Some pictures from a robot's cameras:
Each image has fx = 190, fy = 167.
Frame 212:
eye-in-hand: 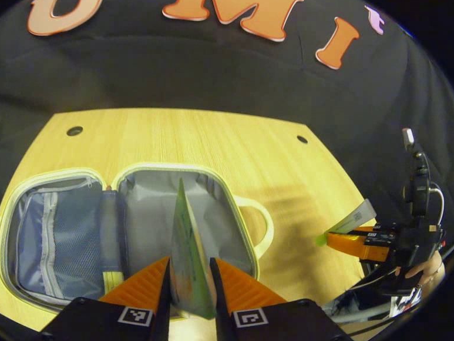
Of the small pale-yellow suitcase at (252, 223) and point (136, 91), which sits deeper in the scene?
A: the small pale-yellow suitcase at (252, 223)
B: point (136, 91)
B
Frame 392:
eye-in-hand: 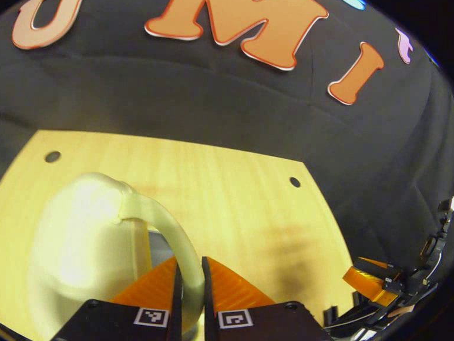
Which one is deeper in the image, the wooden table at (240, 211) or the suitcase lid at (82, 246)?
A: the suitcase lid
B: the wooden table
B
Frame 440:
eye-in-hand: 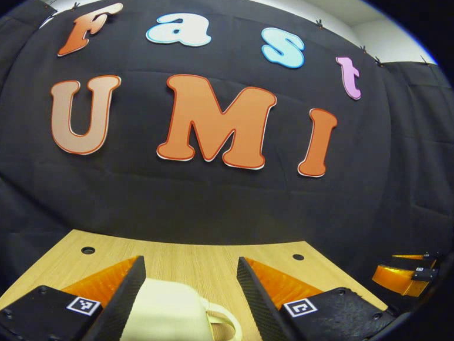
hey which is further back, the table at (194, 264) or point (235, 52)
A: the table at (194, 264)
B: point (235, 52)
A
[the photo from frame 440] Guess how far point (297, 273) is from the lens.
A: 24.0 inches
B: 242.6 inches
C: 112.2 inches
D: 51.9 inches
A
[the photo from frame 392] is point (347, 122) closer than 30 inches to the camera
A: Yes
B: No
A
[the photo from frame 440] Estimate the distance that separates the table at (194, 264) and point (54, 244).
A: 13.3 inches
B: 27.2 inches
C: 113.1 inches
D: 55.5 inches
B
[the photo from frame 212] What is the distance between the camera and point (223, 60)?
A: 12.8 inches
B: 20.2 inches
B
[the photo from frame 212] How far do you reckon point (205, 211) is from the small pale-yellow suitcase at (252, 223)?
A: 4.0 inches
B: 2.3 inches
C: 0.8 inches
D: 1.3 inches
A
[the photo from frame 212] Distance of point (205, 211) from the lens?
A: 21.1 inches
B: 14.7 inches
B
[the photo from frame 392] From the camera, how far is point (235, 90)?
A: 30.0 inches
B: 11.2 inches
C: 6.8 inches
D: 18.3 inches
D
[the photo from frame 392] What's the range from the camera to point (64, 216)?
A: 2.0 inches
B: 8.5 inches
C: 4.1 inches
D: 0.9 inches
C
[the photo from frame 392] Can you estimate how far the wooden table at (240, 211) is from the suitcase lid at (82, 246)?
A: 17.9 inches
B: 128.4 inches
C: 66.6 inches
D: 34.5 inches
A
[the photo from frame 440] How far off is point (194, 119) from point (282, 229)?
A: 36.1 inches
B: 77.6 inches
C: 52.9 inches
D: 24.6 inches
D
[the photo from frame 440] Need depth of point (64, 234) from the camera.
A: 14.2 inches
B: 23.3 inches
B
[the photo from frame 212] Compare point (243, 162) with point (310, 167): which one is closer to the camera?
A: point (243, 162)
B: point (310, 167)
A
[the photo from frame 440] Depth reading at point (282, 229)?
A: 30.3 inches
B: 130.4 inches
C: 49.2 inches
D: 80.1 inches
A
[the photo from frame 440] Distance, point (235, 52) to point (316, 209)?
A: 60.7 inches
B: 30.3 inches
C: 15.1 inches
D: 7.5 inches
B
